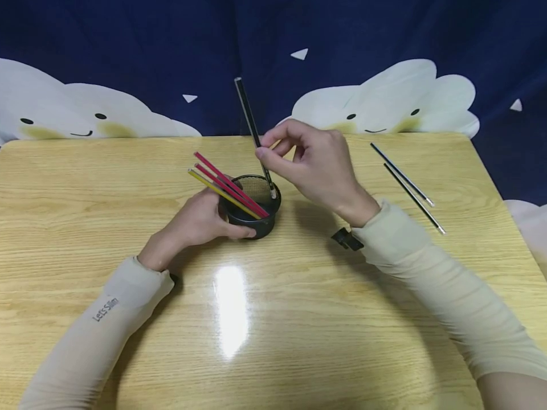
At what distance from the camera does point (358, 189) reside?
30.3cm

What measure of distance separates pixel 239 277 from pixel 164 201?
21.0 centimetres

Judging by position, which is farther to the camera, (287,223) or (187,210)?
(287,223)

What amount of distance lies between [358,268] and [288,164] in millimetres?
265

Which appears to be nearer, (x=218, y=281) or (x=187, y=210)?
(x=187, y=210)

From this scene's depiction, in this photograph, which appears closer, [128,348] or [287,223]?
[128,348]

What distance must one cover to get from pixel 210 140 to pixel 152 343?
42.3 cm

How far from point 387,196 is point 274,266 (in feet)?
0.853

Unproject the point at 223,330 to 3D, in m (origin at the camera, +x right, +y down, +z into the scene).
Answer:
(-0.075, 0.207, 0.403)

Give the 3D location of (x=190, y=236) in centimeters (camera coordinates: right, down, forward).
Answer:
(-11.5, 4.8, 37.1)

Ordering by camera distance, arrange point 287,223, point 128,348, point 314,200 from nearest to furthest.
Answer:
point 314,200, point 128,348, point 287,223

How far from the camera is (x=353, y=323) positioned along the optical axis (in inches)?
16.48

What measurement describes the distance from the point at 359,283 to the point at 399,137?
0.370 meters

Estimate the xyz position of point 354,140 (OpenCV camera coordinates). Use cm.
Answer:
(17.2, -15.3, 59.1)

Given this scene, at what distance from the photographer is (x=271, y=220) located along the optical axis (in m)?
0.478

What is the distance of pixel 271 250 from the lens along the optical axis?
0.467 m

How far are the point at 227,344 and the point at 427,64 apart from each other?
56.4 centimetres

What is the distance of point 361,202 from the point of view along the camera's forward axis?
299 millimetres

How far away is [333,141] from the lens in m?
0.281

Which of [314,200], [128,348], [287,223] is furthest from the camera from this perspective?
[287,223]

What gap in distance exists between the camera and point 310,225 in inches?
19.53

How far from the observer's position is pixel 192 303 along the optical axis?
0.418 m

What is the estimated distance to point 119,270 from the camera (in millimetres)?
332
